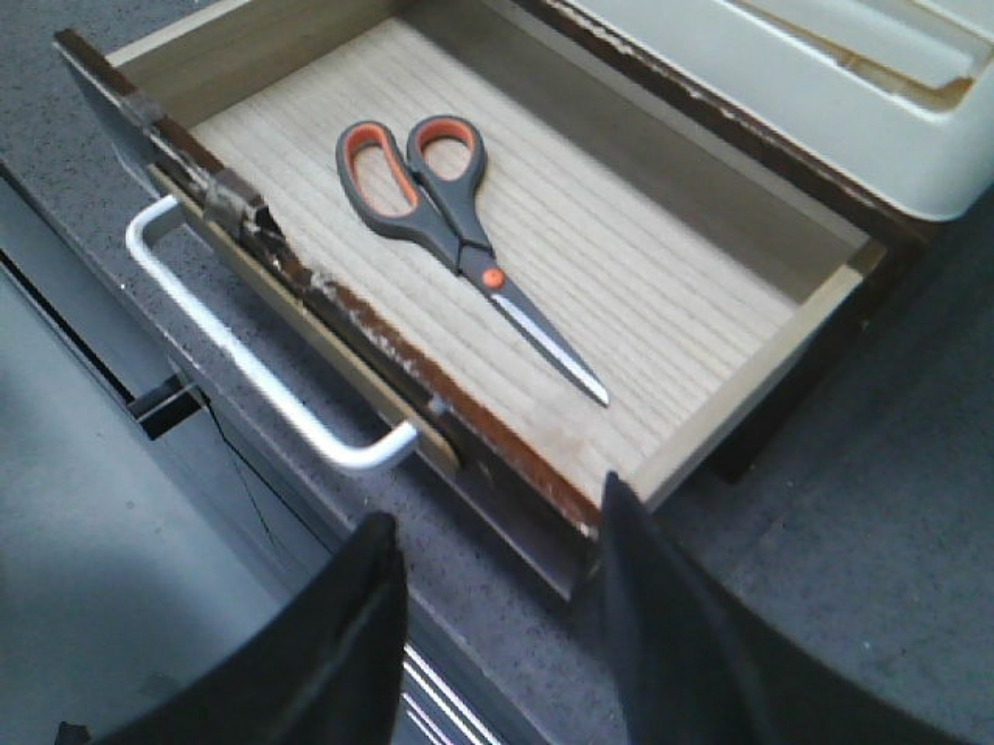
[request] Where's the white handle relative to you, gripper frame, all three ways? Reply in plain English.
[reply] You'd move 14.8 cm to the left, 0.9 cm up and 23.3 cm forward.
[request] how far to the scissors from gripper tips in each direction
Reply in plain English.
[reply] Should be 3.0 cm to the left, 0.1 cm up and 26.4 cm forward.
[request] The drawer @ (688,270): how far in front of the fingers, along the direction the hand points? Reply in plain English.
[reply] Approx. 25.8 cm.
